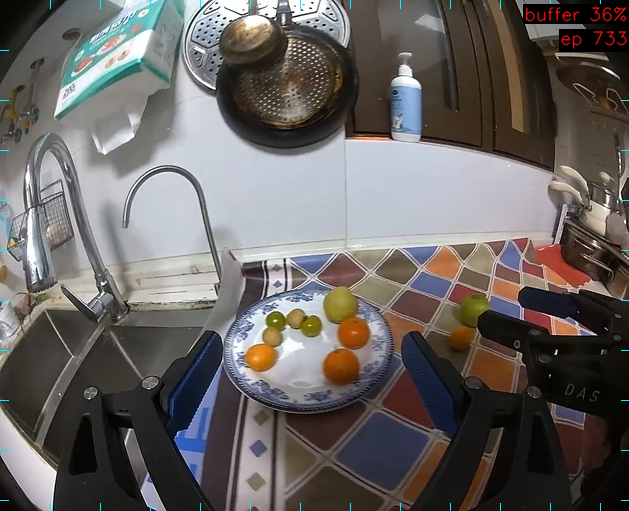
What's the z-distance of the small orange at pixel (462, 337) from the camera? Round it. 10 inches
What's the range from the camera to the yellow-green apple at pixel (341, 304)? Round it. 13 inches
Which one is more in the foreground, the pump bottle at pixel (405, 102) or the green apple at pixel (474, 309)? The green apple
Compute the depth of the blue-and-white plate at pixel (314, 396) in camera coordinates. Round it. 9 inches
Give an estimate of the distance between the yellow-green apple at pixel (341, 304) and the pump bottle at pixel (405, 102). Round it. 15 inches
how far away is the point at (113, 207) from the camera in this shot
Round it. 15 inches
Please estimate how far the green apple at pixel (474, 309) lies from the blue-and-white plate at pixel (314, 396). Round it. 10 inches
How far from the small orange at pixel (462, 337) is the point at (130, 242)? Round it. 25 inches
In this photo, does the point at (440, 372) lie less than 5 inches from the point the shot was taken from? Yes
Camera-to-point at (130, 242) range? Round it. 16 inches
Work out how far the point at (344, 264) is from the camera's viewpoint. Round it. 17 inches
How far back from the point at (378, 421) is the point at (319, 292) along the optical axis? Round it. 8 inches
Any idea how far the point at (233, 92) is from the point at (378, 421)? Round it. 18 inches
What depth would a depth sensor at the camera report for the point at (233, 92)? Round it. 11 inches
